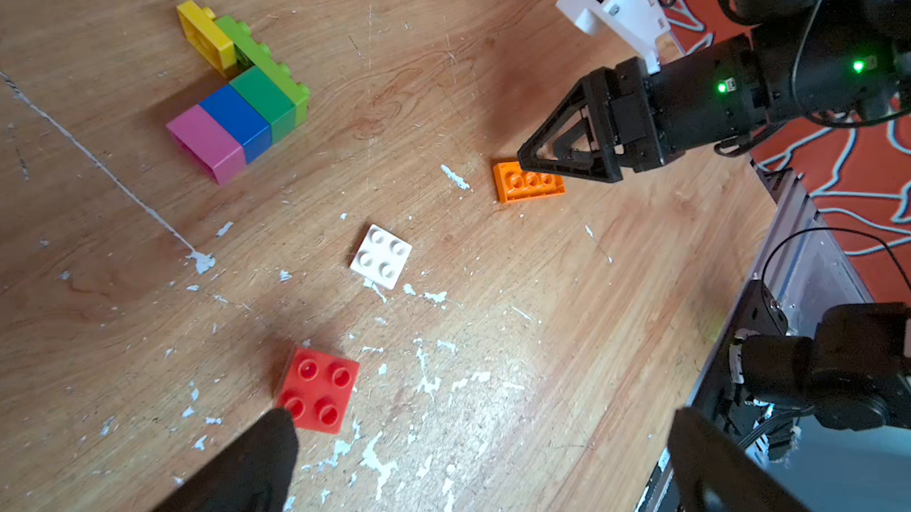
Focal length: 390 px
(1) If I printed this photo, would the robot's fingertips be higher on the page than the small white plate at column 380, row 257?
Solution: No
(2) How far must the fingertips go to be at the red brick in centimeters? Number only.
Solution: 12.3
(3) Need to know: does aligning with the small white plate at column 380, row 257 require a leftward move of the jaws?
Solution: Yes
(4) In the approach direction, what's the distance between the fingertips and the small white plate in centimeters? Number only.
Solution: 15.6
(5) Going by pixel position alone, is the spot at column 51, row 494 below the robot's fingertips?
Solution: Yes
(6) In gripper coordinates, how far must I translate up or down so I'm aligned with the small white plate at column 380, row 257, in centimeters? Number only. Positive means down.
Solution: 5.7
